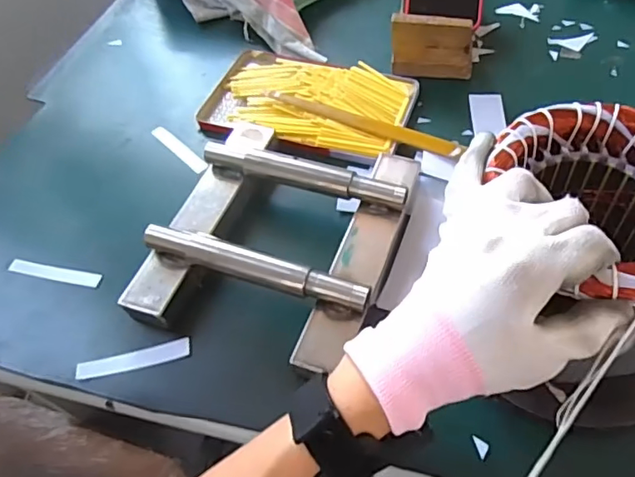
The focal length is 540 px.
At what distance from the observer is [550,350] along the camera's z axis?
0.25 m

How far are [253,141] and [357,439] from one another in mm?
304

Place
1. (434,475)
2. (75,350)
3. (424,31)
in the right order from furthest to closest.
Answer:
(424,31) → (75,350) → (434,475)

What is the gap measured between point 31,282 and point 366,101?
12.88 inches

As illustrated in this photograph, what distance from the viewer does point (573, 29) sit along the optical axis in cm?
56.2

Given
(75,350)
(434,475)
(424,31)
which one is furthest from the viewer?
(424,31)

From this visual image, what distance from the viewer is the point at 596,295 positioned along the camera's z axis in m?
0.26

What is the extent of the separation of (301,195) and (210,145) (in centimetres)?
8.9

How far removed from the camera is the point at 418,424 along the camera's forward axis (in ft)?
0.88

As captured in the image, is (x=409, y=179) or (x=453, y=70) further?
(x=453, y=70)

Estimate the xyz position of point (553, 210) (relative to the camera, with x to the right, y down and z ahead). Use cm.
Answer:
(11.7, -1.4, 25.8)

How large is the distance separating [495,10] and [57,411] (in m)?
0.73

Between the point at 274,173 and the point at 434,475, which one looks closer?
the point at 434,475

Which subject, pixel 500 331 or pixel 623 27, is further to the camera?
pixel 623 27

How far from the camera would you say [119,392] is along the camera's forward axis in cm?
41.5

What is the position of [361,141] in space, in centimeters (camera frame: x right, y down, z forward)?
(4.2, -9.1, 49.8)

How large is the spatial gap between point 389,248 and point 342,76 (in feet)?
0.72

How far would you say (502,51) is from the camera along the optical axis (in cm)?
56.2

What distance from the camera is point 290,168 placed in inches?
17.53

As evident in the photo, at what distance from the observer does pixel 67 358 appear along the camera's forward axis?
0.42 m

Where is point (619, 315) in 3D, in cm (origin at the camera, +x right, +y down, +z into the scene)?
(14.8, 3.8, 25.4)

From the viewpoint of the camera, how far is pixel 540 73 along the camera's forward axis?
0.53m

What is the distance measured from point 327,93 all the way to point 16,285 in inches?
12.34
